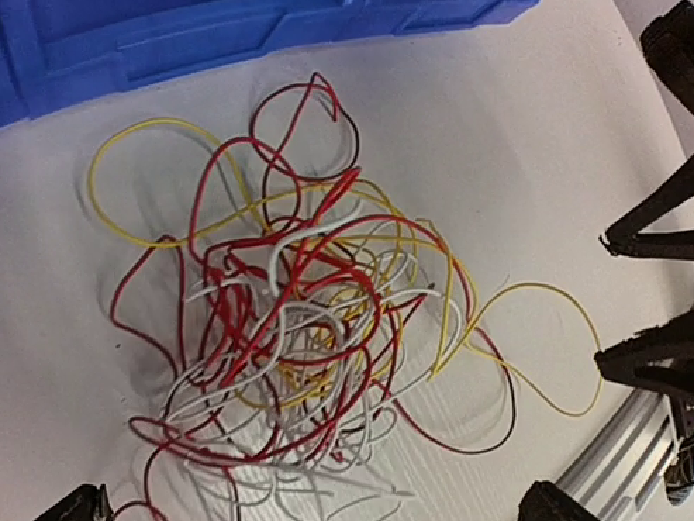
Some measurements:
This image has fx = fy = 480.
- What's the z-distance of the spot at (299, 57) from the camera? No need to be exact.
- 0.25 meters
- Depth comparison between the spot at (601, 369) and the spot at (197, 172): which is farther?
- the spot at (197, 172)
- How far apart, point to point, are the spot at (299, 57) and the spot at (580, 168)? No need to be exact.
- 0.24 meters
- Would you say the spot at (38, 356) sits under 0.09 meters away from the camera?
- nope
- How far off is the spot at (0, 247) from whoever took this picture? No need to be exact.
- 0.17 meters
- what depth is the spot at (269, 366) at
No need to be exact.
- 0.21 meters
